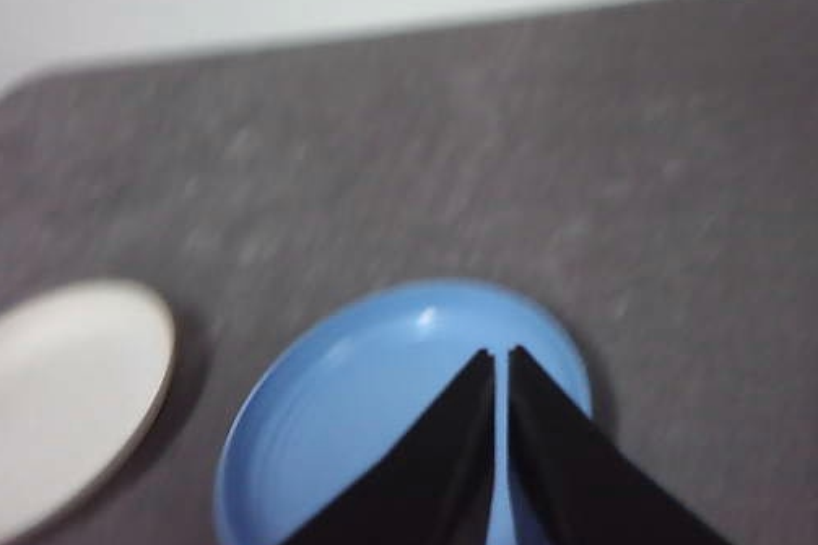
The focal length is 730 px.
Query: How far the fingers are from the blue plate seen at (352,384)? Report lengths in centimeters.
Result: ~33.5 centimeters
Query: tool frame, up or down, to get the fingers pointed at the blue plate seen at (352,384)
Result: down
